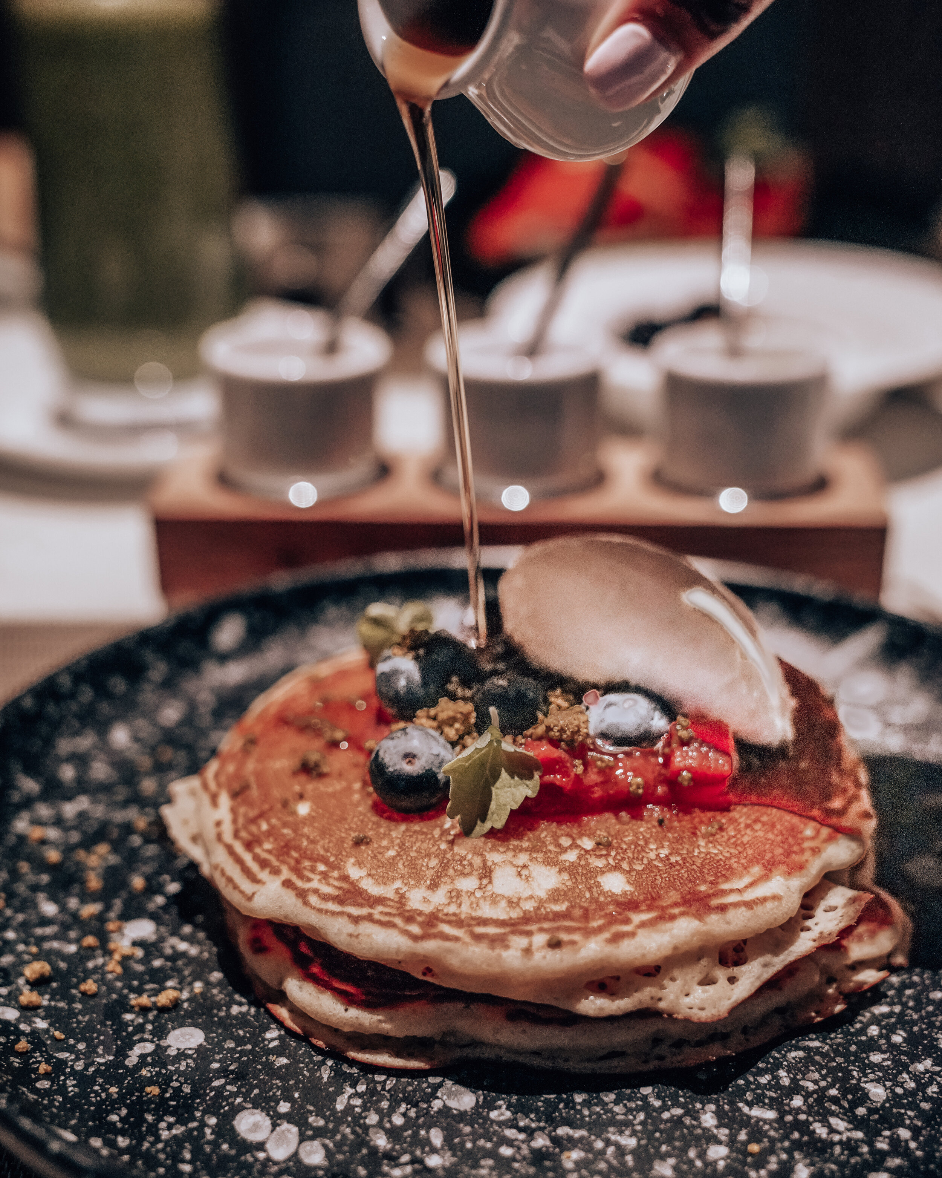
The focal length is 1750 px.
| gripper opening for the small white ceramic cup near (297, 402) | 59 millimetres |
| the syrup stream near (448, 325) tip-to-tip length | 108 millimetres |
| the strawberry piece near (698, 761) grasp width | 19 millimetres |
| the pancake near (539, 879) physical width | 136 millimetres |
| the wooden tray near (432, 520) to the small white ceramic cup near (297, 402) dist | 50 millimetres |
